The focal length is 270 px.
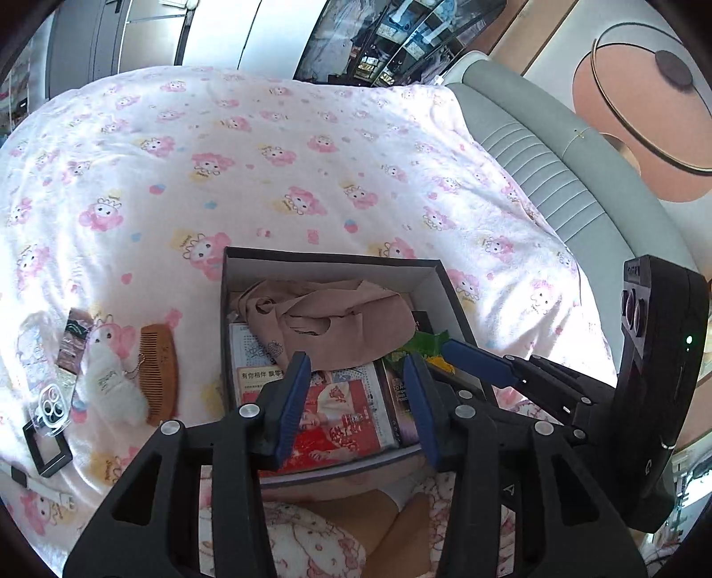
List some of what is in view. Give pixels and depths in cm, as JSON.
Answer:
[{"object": "grey headboard", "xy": [548, 174], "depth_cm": 72.0}, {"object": "bed", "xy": [289, 147], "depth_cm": 57.5}, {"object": "open box", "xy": [338, 260], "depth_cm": 32.6}]

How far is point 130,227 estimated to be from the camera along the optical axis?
0.30 meters

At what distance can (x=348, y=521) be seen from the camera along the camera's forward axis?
0.22 meters

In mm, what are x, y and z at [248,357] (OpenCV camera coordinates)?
(-117, 74, 281)

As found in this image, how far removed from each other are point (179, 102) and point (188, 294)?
624 millimetres

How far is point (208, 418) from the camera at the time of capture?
0.25 meters

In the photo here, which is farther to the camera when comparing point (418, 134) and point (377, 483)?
point (418, 134)

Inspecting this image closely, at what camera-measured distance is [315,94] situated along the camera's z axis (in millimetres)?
830

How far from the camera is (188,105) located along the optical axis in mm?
519

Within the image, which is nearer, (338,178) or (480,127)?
(338,178)

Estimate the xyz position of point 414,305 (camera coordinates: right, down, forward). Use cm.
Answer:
(9.9, 2.4, 44.0)

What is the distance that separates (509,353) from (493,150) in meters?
0.82

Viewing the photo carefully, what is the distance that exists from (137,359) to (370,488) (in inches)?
12.35

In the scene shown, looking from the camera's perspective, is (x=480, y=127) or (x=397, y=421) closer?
(x=397, y=421)

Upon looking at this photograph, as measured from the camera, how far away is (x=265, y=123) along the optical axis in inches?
23.62

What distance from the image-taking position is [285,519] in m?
0.18

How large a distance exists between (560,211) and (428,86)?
0.82 m

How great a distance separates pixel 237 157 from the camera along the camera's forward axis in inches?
18.69
